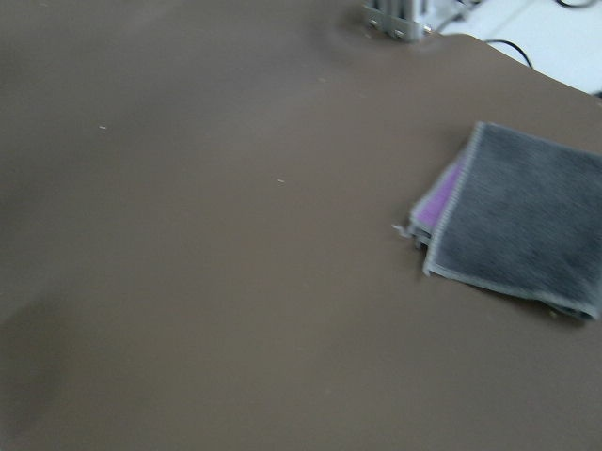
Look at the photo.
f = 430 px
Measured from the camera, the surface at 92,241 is 388 millimeters away.
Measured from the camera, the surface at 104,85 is 514 millimeters away.
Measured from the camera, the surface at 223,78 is 469 millimeters away.
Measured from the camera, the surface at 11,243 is 410 millimeters away.
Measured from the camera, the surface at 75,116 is 494 millimeters away.
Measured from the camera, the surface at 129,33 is 566 millimeters away.
